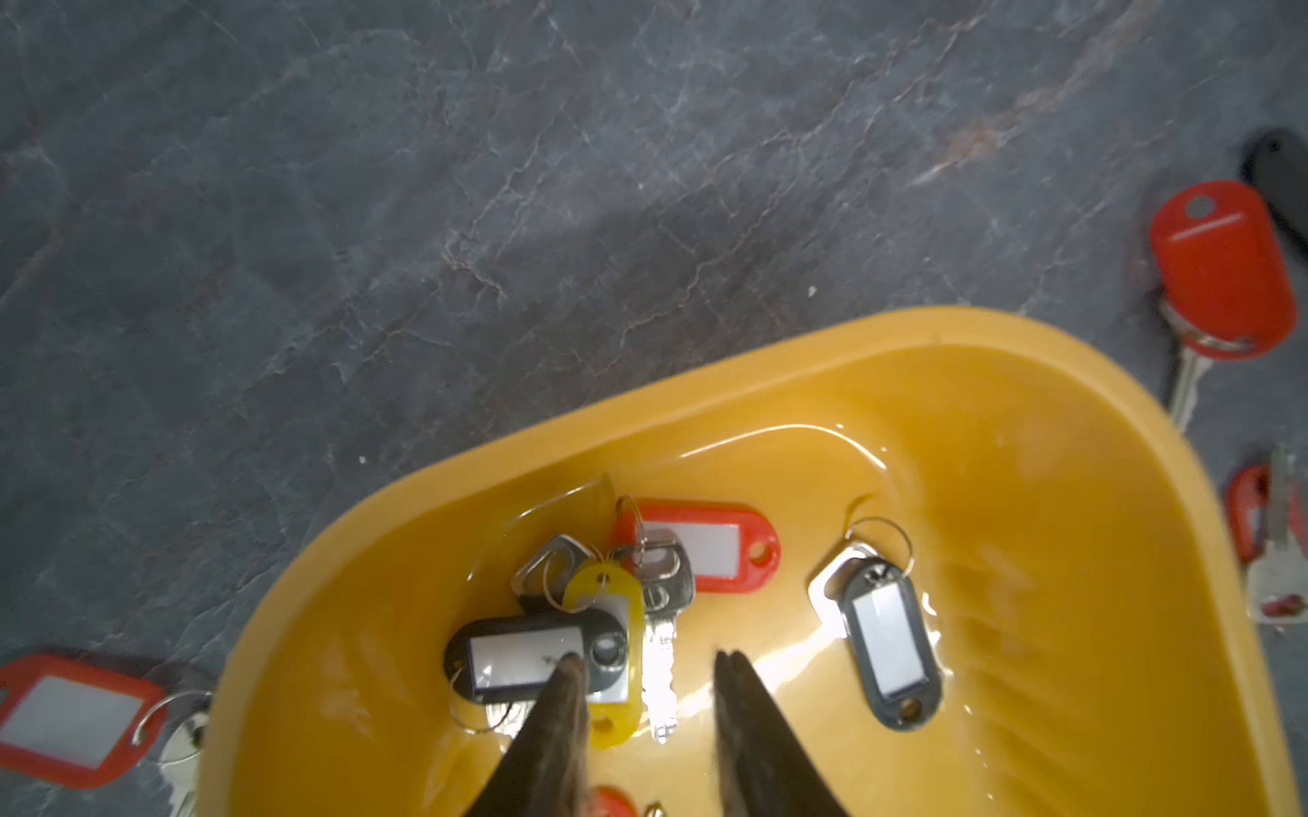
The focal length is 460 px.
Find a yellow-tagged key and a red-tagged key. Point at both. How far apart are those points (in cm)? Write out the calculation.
Yellow-tagged key: at (601, 583), depth ≈ 12.1 cm
Red-tagged key: at (729, 540), depth ≈ 12.8 cm
Difference in the image plane ≈ 3.6 cm
Depth difference = 12.8 - 12.1 = 0.7 cm
Straight-line distance = sqrt(difference in the image plane^2 + depth difference^2) = sqrt(3.6^2 + 0.7^2) = 3.7 cm
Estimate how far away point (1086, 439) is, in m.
0.079
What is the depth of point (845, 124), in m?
0.135
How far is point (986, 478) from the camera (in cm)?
10.8
